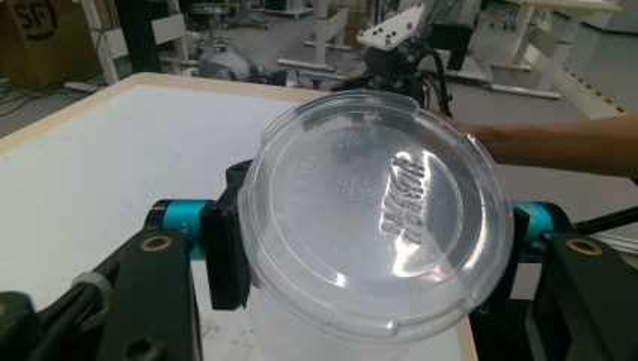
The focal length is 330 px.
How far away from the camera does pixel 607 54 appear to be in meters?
3.26

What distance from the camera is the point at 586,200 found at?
4.562ft

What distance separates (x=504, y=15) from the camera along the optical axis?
122.77 inches

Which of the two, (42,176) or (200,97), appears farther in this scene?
(200,97)

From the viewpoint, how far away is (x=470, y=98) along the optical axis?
221.3cm

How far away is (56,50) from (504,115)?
284.0cm

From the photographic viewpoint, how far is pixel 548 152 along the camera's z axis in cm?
36.0

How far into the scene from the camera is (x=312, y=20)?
4.80m

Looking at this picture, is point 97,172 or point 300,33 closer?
point 97,172

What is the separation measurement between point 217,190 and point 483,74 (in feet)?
8.30

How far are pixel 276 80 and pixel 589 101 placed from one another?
2.22 metres

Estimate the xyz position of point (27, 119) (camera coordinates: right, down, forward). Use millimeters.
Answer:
(-1552, -319, 1730)

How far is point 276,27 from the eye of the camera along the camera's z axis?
4.13m

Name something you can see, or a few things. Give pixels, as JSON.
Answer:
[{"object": "clear round plastic lid", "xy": [372, 211]}]

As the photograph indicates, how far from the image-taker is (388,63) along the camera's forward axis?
1.067ft

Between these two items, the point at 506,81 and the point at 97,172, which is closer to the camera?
the point at 97,172

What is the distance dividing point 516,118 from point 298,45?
227.3cm

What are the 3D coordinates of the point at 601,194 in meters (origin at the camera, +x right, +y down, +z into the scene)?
(1.267, 0.070, 1.444)
